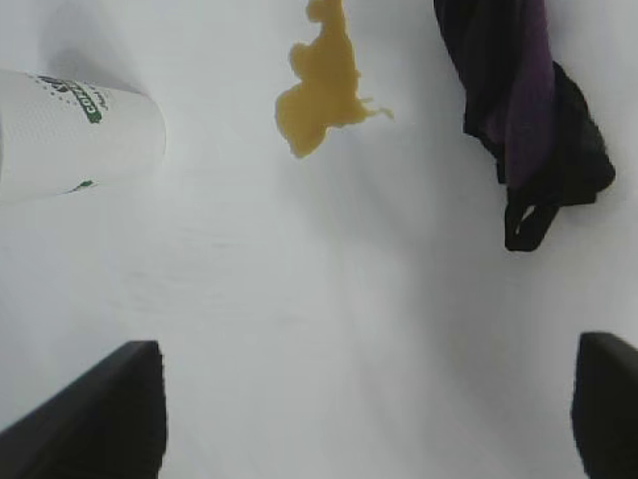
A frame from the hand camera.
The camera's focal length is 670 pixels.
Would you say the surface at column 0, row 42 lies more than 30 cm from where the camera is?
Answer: yep
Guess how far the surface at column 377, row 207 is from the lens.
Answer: 34 cm
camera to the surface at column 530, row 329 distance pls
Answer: 30 cm
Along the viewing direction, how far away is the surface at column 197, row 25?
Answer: 41 cm
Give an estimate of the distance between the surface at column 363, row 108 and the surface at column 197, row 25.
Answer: 13 cm
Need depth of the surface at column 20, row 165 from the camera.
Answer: 35 cm
